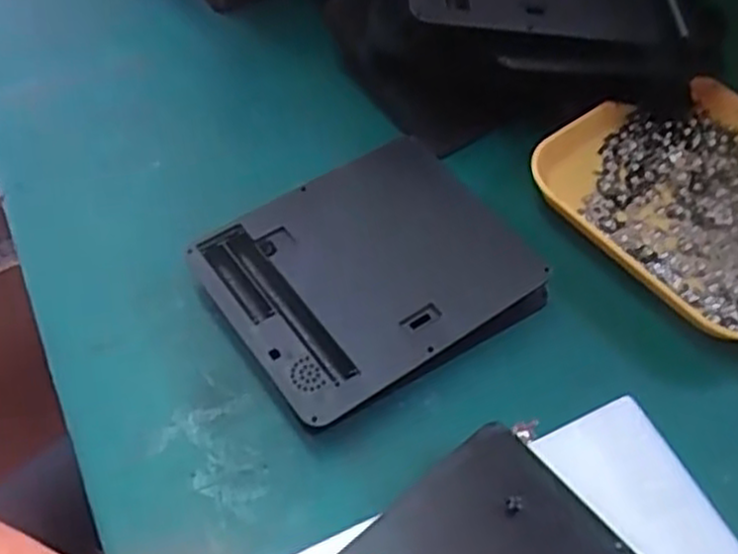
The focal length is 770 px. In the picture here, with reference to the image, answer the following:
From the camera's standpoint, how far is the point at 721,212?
400mm

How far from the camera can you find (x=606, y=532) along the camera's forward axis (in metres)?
0.298

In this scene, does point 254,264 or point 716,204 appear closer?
point 254,264

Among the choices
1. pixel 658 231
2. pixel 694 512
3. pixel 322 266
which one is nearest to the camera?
pixel 694 512

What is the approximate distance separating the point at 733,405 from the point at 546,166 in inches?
5.79

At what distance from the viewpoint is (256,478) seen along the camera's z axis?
0.316 meters

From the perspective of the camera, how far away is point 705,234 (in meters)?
0.393

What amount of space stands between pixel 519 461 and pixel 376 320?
8.4 cm

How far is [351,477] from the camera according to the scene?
1.042ft

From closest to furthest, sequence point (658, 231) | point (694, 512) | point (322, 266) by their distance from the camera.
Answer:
1. point (694, 512)
2. point (322, 266)
3. point (658, 231)

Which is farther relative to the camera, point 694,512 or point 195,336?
point 195,336

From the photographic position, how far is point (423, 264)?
1.165ft

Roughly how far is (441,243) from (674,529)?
6.15 inches

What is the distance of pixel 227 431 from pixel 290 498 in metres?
0.040

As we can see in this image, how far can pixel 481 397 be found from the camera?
0.342m

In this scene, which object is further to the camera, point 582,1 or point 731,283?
point 582,1

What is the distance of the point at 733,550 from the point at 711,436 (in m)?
0.052

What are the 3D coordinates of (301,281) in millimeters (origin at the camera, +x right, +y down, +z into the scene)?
(-31, 2, 347)

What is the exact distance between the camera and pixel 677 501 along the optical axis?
0.306 meters

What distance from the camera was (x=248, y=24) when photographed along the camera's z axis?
1.591ft

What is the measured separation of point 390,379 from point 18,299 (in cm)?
31.0

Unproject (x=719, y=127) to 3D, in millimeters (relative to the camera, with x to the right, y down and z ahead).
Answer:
(200, -85, 439)

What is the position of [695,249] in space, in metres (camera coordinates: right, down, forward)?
(0.164, -0.014, 0.387)
